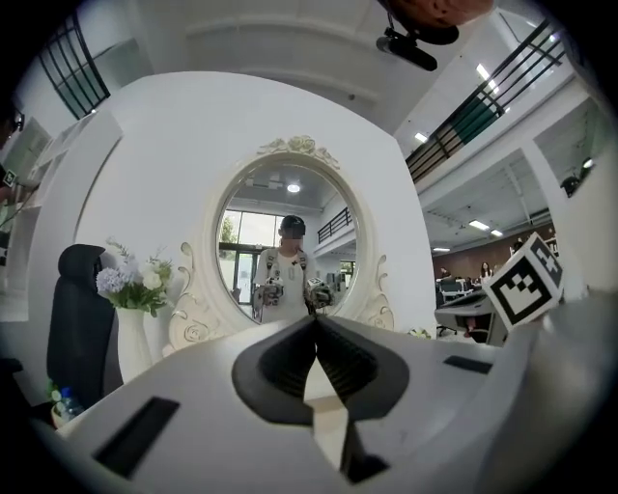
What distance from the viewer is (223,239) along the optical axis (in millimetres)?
371

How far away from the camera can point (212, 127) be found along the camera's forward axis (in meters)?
0.42

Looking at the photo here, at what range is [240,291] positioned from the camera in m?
0.36

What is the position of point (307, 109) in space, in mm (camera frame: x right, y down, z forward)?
(-19, -720, 608)

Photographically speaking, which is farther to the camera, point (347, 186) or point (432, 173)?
point (432, 173)

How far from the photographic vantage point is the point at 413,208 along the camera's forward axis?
657mm

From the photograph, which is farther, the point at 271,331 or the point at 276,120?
the point at 276,120

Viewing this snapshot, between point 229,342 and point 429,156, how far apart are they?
11.499 feet

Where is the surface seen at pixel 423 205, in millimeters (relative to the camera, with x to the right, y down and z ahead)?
(2010, -723, 2197)

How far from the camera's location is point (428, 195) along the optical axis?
6.858 ft

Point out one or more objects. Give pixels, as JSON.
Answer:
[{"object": "oval mirror", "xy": [288, 241]}]

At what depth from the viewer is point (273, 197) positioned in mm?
457

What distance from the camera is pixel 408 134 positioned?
9.408 feet

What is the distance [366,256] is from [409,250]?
0.904 feet

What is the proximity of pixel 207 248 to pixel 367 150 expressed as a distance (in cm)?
81.5

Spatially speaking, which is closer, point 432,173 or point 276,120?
point 276,120

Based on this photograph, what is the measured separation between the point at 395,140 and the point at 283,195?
3.196ft

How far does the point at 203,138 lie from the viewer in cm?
40.0
